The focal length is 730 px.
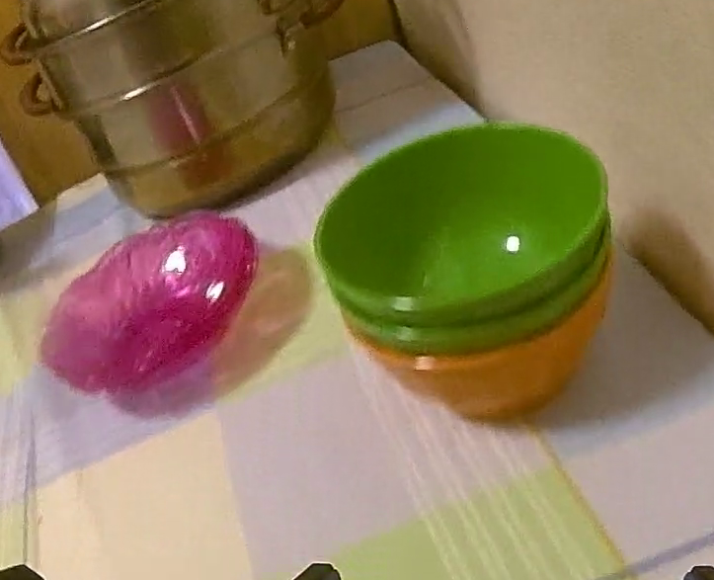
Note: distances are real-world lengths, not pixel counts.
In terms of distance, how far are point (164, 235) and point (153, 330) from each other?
0.291 ft

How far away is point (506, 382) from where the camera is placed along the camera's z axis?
34.7 centimetres

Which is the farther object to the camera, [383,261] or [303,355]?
[303,355]

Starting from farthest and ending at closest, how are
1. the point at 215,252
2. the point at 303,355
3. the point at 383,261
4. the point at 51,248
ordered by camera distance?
the point at 51,248 > the point at 215,252 > the point at 303,355 > the point at 383,261

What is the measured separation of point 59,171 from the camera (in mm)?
880

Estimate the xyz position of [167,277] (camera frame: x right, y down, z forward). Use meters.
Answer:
(-0.156, -0.013, 0.594)

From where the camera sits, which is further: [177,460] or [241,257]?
[241,257]

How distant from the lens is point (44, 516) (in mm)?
470

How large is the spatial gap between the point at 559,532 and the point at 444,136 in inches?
8.95

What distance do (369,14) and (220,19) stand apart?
1.130 ft

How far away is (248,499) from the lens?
418mm

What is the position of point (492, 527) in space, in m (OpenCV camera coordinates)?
(0.066, 0.117, 0.348)

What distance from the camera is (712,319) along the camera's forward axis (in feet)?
1.29

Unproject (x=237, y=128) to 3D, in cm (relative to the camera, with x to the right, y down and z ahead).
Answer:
(-10.9, -14.4, 64.4)

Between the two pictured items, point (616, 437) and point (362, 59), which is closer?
point (616, 437)

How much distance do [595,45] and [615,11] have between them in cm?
4.4

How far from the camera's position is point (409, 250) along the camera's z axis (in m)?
0.43

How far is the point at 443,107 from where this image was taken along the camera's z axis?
0.71 meters

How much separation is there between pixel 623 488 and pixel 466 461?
87 millimetres

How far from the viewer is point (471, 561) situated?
1.106ft

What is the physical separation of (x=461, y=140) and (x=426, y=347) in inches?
5.50

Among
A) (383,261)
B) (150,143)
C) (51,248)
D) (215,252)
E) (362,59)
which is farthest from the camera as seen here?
(362,59)

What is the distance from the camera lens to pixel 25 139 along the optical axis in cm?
84.2
